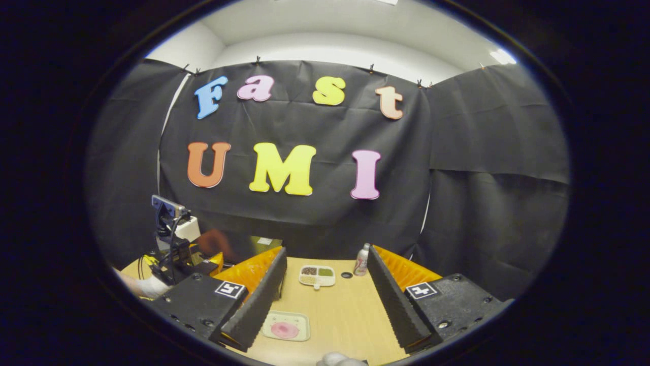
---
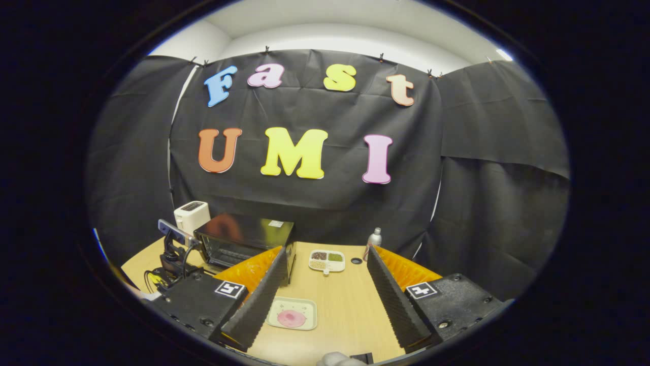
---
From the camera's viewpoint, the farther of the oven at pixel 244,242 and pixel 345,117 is pixel 345,117.
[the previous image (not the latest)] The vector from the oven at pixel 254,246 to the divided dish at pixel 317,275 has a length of 313 mm.
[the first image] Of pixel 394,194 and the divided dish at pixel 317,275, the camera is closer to the divided dish at pixel 317,275.
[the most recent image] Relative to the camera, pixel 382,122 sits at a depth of 833 mm.
